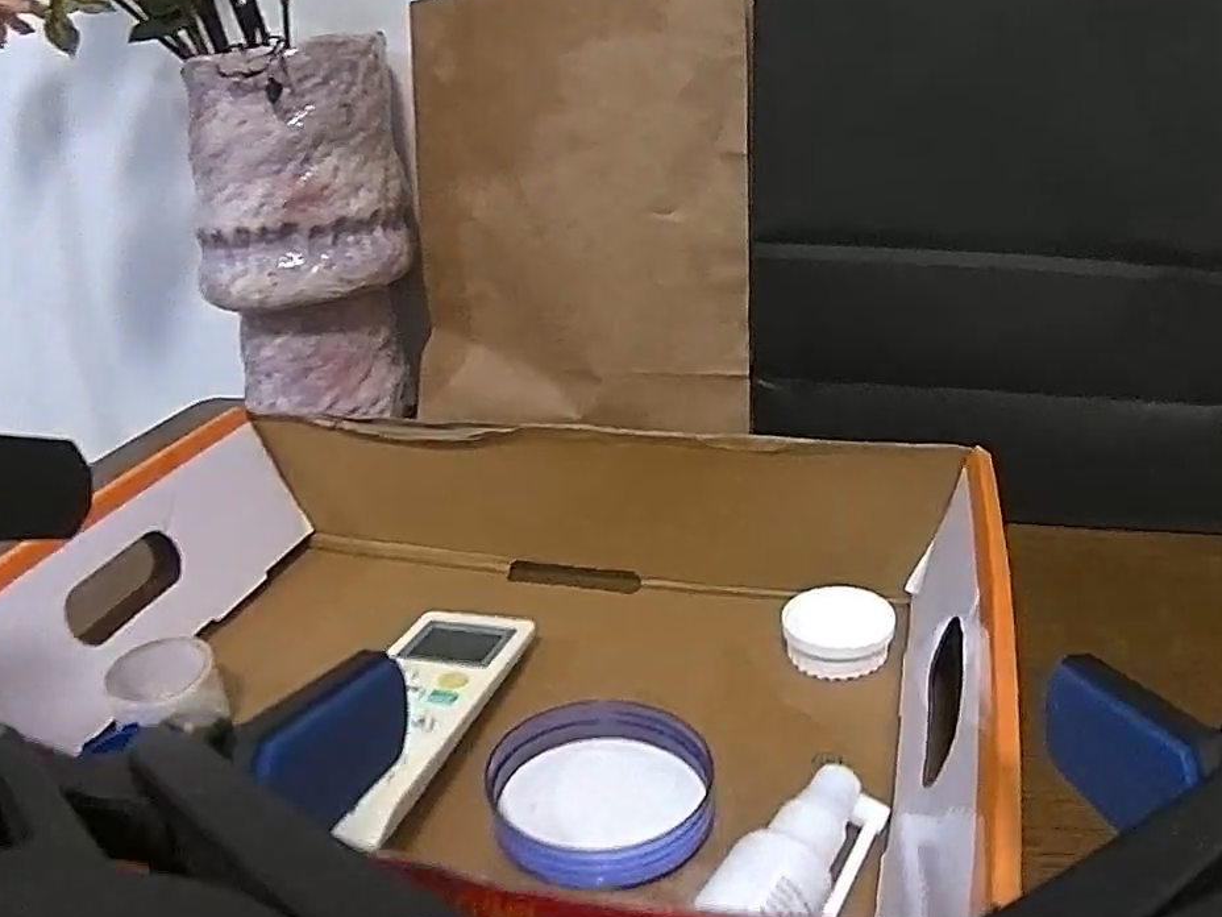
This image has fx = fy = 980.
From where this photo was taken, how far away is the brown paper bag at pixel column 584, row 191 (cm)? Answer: about 49.6 centimetres
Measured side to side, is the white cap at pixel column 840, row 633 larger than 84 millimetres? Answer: no
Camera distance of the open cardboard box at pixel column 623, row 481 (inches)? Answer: about 15.5 inches
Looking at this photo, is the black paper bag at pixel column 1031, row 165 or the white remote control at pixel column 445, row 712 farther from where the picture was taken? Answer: the black paper bag
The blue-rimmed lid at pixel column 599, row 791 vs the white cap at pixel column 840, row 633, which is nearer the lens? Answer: the blue-rimmed lid
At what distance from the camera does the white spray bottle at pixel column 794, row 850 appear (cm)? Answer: about 23.1 centimetres
